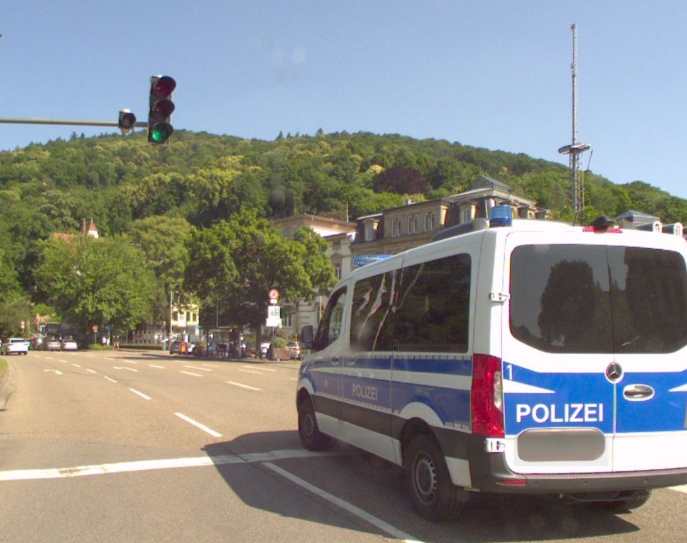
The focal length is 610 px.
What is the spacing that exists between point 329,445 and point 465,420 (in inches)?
142

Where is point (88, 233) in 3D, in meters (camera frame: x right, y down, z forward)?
(-32.04, -4.92, 72.10)

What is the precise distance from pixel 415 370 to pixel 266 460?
9.56 feet

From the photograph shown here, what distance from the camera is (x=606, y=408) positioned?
4655 millimetres

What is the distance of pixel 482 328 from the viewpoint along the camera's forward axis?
4.51 meters

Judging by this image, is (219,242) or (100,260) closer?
(219,242)

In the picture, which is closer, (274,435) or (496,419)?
(496,419)

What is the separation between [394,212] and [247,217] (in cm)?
2064

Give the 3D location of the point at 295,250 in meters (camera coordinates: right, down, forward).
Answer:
(-3.37, -1.27, 39.05)

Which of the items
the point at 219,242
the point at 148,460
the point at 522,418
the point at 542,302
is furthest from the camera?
the point at 219,242

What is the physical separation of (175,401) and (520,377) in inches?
431

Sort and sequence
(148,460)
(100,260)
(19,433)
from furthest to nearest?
(100,260)
(19,433)
(148,460)

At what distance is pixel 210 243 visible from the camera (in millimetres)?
39200

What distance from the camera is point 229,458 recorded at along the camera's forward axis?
7411mm

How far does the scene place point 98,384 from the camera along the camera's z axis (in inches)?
738

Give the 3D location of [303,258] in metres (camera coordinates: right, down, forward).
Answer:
(-3.10, -0.82, 41.84)

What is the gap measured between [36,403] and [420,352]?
1125 centimetres

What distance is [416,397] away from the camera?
5.33 m

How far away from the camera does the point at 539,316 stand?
5.19 meters

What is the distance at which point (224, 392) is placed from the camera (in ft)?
52.3

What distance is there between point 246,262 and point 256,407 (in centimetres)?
3074

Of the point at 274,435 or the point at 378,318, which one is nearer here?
the point at 378,318

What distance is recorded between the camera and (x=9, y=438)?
8.47m
